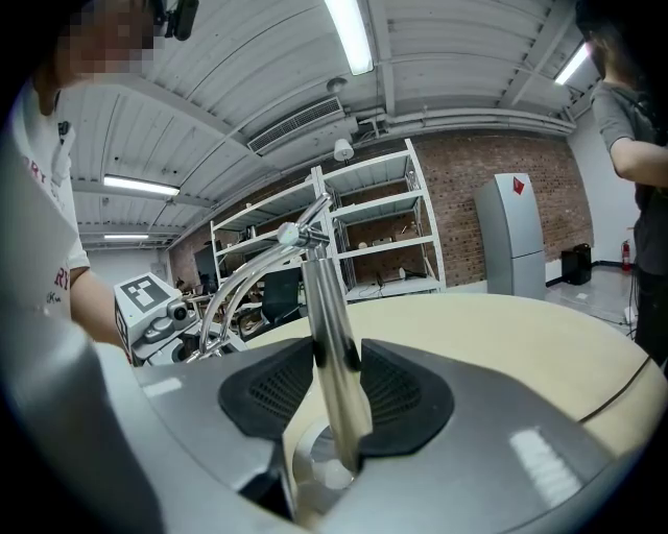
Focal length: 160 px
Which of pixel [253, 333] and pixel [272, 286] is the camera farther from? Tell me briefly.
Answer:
Pixel [272, 286] is further.
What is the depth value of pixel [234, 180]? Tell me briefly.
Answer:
Pixel [234, 180] sits about 8.0 feet away.
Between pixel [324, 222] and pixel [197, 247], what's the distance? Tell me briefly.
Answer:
About 12.6 feet.
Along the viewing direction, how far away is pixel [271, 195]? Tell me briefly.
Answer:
Around 7.8 feet.
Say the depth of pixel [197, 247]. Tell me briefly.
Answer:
I'd estimate 10.6 feet.
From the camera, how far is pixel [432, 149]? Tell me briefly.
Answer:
Roughly 5.4 feet.
